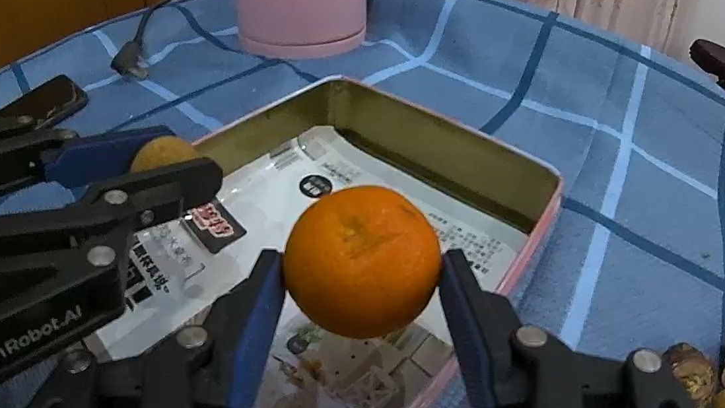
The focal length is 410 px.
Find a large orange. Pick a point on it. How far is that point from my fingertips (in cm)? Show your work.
Where the fingertips would meet: at (362, 269), depth ≈ 12.9 cm
Large orange: at (362, 255), depth ≈ 10.1 cm
Ahead = object depth - fingertip depth = 10.1 - 12.9 = -2.8 cm
Right of the fingertips ≈ 0.0 cm
Down from the fingertips ≈ -1.2 cm
Straight-line distance = sqrt(ahead^2 + right^2 + down^2) = sqrt((-2.8)^2 + 0.0^2 + (-1.2)^2) = 3.0 cm
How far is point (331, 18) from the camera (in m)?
0.37
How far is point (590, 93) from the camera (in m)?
0.32
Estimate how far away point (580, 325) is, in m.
0.16
